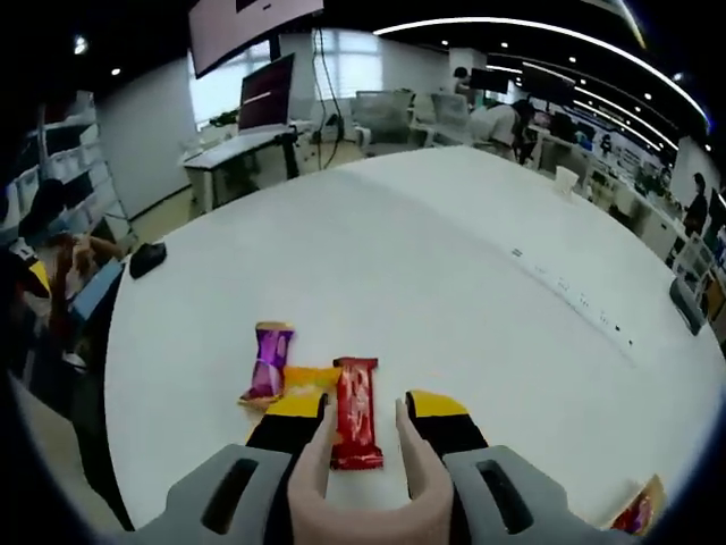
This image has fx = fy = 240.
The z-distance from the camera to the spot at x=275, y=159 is 82.8 inches.
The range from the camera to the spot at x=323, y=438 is 2.6 inches.
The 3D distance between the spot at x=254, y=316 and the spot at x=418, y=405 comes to 8.0 inches.
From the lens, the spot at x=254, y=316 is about 9.3 inches away.
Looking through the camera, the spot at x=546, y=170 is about 47.0 inches away.
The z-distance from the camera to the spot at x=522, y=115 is 46.5 inches.
